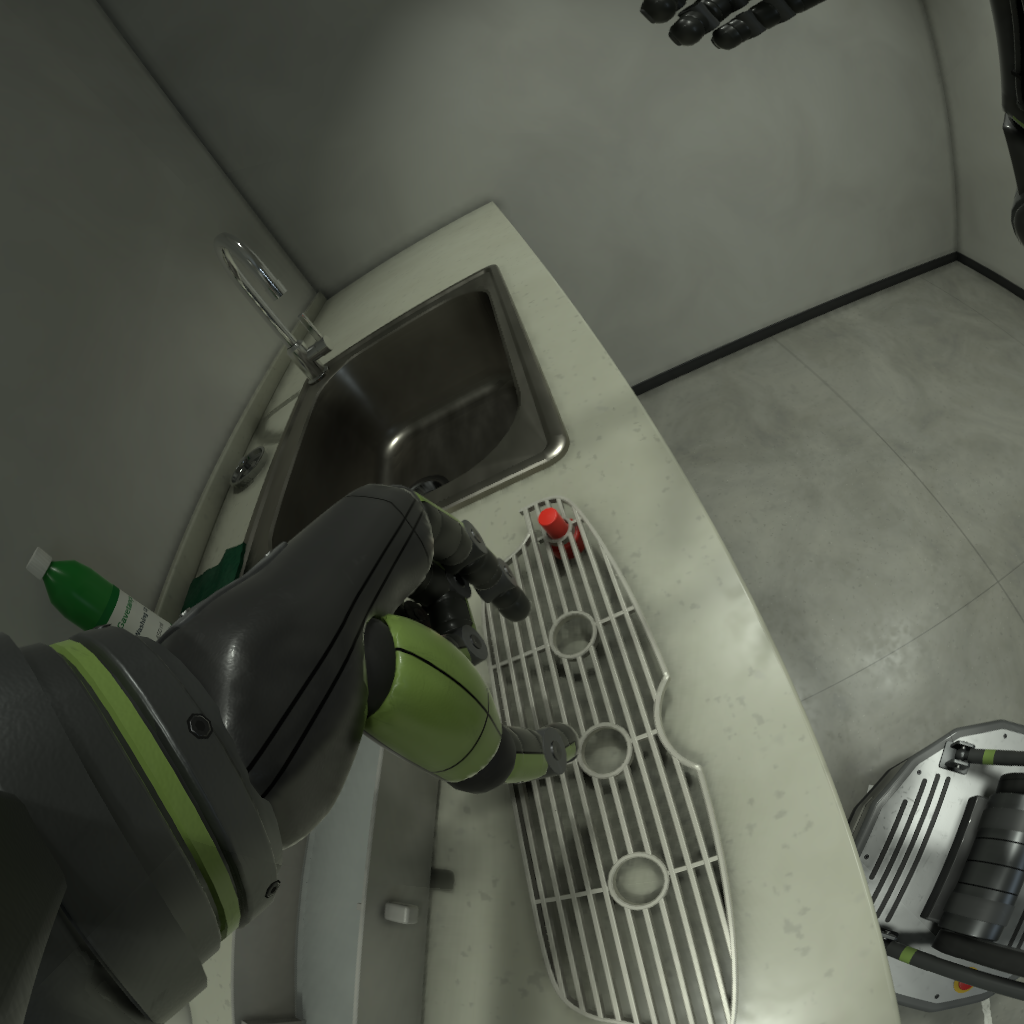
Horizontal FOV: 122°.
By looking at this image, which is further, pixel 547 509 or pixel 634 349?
pixel 634 349

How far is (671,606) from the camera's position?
25.4 cm

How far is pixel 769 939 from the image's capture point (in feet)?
0.41

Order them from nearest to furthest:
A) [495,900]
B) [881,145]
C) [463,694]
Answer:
[463,694] → [495,900] → [881,145]

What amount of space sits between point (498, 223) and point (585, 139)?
0.51 m

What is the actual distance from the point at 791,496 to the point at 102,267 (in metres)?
1.69

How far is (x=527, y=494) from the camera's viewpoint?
364 mm

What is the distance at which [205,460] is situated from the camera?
693 mm

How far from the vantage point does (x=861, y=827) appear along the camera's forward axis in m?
0.52

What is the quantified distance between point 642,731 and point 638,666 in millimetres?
36

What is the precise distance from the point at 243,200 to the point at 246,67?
1.411 ft

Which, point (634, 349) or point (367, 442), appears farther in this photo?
point (634, 349)

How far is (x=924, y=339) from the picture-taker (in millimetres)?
1257

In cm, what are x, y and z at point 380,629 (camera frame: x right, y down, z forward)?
(-2.8, 2.5, 9.7)

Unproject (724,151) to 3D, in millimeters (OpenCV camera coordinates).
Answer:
(685, -1161, 1143)

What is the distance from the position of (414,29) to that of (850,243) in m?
1.71

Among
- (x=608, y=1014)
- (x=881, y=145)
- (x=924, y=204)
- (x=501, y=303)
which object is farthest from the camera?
(x=924, y=204)

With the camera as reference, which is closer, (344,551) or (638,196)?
(344,551)

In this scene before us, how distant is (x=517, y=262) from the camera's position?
72.5 cm

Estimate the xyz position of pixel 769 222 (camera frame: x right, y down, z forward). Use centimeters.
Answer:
(90.9, -102.2, 132.1)

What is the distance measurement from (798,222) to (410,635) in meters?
1.94

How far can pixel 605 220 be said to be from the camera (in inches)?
51.51

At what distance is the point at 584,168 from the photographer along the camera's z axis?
1.18 m
